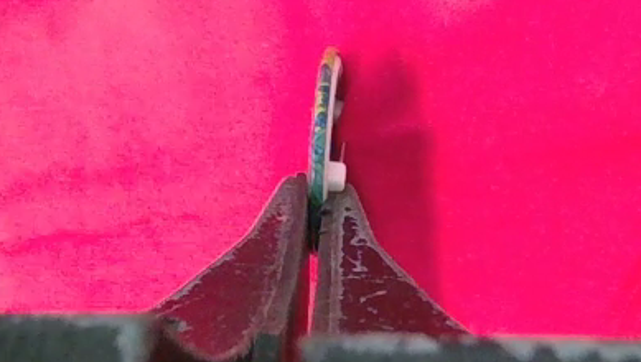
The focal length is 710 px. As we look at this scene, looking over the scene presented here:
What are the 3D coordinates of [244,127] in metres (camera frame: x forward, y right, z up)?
(0.194, -0.020, 0.015)

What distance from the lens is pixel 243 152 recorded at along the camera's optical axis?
0.640 feet

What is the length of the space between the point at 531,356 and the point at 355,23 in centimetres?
15.6

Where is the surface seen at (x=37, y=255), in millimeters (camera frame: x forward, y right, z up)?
(222, -86, -22)

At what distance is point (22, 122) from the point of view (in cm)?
21.7

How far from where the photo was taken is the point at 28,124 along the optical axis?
21.7 centimetres

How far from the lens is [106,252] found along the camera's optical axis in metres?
0.21

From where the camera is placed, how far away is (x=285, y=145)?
0.19 m

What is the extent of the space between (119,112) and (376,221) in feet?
0.27

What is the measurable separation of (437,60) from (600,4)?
0.04 metres

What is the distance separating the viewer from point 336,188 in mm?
134

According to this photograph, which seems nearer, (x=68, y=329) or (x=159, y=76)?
(x=68, y=329)

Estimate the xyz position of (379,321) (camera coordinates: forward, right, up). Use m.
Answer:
(0.079, 0.007, -0.015)

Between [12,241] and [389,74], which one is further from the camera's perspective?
[12,241]

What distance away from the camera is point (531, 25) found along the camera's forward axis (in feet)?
0.54

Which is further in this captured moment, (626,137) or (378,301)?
(626,137)

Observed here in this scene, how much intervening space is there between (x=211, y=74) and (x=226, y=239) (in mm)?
45

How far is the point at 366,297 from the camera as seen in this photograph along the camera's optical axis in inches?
3.42

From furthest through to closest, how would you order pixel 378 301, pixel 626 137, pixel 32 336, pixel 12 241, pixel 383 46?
pixel 12 241 > pixel 383 46 > pixel 626 137 > pixel 378 301 > pixel 32 336

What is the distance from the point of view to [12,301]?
0.22 m

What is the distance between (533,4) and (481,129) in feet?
0.11

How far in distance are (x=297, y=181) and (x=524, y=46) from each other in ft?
0.22

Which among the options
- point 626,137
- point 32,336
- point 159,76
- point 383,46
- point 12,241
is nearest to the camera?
point 32,336
